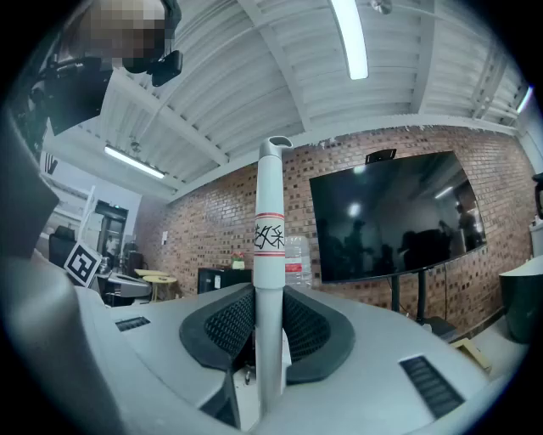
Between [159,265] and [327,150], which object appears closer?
[327,150]

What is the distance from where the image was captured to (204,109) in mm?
1374

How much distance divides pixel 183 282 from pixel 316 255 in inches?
89.18

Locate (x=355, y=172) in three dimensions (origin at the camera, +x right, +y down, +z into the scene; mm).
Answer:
(605, -315, 786)

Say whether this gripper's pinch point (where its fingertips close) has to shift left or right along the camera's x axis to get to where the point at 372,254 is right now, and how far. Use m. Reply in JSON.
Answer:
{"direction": "right", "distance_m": 0.606}

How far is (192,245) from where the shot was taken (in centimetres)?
200.9

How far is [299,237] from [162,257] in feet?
10.912

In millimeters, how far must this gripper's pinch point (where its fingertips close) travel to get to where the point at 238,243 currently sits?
1540

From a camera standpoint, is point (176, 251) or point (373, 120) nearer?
point (373, 120)

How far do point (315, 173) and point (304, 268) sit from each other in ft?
3.428

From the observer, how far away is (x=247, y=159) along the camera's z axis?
1.973 metres

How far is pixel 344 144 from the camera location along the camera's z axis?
1306 mm

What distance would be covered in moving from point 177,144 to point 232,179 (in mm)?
1327

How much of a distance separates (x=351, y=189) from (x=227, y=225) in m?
1.534

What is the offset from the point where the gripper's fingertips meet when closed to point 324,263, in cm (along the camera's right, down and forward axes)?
(34.2, 24.3, 63.0)

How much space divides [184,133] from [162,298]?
11.254 ft

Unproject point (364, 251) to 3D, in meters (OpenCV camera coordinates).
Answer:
(0.555, 0.211, 0.646)

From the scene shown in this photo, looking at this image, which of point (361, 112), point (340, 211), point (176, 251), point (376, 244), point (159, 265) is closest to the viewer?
point (376, 244)

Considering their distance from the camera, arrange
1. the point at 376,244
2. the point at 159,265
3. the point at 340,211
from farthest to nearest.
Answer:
the point at 159,265
the point at 340,211
the point at 376,244

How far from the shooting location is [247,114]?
1.543m

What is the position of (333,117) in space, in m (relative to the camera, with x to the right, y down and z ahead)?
(0.945, -1.480, 1.525)

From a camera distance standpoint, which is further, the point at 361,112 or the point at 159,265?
the point at 159,265

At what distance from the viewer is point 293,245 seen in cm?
89.3

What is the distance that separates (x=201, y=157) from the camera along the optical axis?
226.4 centimetres

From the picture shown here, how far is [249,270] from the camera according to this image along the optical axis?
131.8cm

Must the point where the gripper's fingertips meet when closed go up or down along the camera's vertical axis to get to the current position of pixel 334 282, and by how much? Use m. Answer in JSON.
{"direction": "down", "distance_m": 0.348}

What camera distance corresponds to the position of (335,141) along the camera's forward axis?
4.504ft
